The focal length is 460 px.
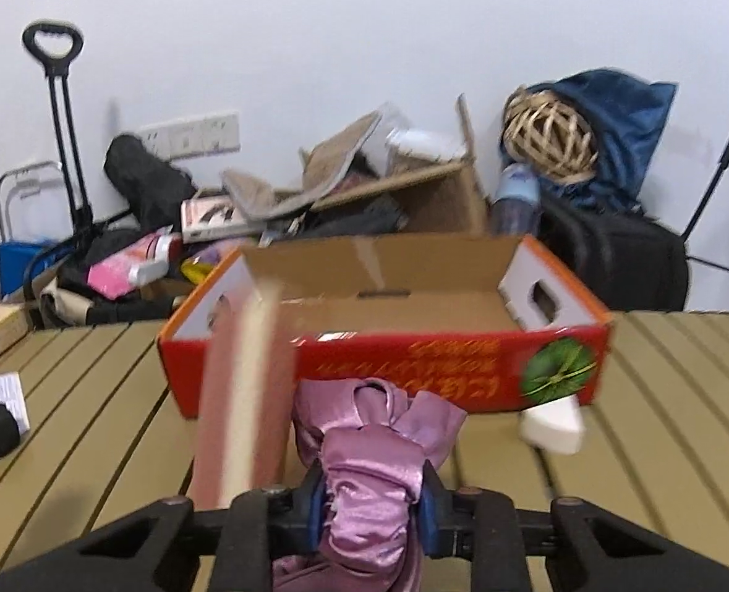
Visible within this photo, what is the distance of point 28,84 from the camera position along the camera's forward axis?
88.1 centimetres

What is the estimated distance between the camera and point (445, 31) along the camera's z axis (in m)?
0.87

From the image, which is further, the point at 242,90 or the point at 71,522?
the point at 242,90

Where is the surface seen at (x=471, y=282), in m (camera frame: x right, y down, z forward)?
(0.122, -0.017, 0.518)

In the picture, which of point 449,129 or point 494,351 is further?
point 449,129

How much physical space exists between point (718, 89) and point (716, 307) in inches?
25.06

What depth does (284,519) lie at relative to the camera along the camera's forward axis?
3.39 inches

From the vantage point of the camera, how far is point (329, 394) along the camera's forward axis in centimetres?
15.9

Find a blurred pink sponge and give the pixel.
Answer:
(247,392)

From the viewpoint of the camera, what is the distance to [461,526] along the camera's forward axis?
3.33 inches

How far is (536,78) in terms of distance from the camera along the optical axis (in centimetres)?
89.9

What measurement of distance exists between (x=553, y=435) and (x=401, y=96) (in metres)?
0.84

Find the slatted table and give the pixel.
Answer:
(711, 442)

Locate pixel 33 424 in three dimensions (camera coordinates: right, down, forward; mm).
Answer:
(-306, 106, 330)

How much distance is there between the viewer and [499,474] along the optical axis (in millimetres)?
265

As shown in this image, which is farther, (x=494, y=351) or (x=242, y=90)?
(x=242, y=90)

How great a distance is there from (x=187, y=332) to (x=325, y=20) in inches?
32.57

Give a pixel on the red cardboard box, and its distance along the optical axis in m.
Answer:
[390, 361], 0.303 m

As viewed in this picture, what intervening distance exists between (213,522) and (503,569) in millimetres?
57

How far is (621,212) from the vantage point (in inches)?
29.52
